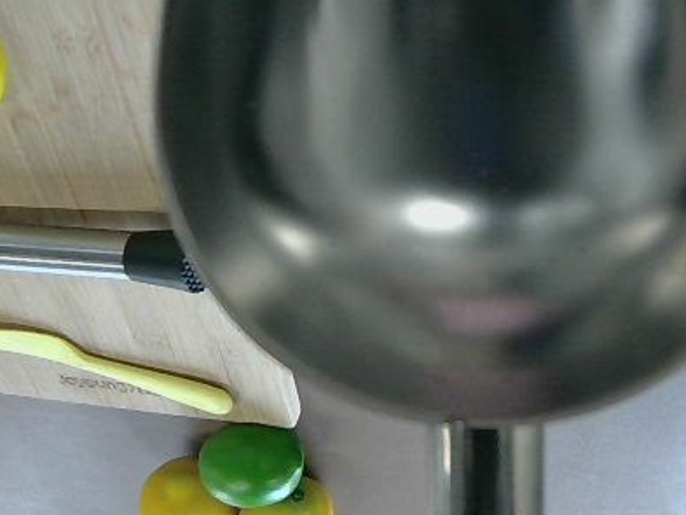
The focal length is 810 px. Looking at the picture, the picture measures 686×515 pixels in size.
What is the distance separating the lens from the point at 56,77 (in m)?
0.37

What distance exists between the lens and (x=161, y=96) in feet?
0.42

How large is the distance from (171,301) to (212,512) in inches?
6.50

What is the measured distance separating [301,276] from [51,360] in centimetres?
43.0

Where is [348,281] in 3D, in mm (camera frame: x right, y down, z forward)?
(1, 3, 115)

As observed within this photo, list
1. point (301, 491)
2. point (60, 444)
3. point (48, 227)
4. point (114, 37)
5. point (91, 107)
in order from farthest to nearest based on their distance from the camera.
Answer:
1. point (60, 444)
2. point (301, 491)
3. point (48, 227)
4. point (91, 107)
5. point (114, 37)

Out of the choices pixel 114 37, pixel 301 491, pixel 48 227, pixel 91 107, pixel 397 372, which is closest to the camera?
pixel 397 372

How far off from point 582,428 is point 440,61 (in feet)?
1.24

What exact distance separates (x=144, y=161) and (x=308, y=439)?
229 mm

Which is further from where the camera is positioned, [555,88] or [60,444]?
[60,444]

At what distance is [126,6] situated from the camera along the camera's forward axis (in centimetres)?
33.4

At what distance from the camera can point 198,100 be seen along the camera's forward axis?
0.12 meters

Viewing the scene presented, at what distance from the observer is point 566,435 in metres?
0.46

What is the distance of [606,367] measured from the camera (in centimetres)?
11.6

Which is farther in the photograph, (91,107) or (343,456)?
(343,456)

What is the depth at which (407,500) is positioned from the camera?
1.800ft

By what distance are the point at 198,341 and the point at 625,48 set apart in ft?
1.23

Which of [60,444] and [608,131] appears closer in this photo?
[608,131]

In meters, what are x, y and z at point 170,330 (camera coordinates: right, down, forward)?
(-0.096, 0.041, 0.465)

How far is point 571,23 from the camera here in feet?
0.41

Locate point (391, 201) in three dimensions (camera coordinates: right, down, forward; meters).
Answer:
(0.007, -0.008, 0.118)

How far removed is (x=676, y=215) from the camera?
0.12m

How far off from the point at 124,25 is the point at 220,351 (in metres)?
0.20
